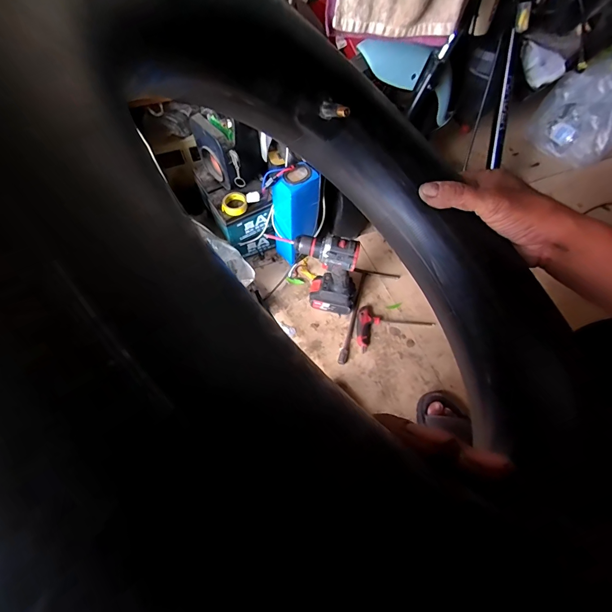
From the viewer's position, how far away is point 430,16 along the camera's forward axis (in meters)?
0.68

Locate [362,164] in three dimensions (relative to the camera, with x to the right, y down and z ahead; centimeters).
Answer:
(5.7, -14.2, 35.1)

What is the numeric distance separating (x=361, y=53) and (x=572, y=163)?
0.93 m

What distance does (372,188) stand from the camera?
1.200ft

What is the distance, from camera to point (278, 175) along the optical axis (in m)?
0.76

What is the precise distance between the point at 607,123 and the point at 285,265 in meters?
1.22

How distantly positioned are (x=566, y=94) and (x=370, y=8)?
88.5cm

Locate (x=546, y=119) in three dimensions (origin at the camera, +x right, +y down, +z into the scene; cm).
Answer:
(86.5, -67.2, 125.6)

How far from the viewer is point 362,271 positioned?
3.313 ft

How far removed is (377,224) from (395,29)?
0.54m

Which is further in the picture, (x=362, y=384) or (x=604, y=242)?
(x=362, y=384)

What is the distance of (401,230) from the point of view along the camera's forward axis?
0.37m

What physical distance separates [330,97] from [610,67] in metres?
1.50

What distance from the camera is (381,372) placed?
860 mm

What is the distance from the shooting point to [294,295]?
94.5 centimetres

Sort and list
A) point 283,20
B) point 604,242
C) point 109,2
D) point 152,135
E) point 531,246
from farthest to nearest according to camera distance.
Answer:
point 152,135, point 531,246, point 604,242, point 283,20, point 109,2

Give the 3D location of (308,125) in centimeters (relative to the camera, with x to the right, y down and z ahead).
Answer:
(0.2, -16.7, 32.4)

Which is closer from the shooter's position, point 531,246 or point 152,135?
point 531,246

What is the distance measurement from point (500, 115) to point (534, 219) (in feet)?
2.67

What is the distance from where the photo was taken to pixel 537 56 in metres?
0.91

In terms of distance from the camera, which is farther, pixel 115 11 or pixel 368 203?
pixel 368 203

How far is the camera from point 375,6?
0.65 meters

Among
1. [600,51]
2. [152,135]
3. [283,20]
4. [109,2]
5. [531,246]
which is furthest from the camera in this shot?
[600,51]
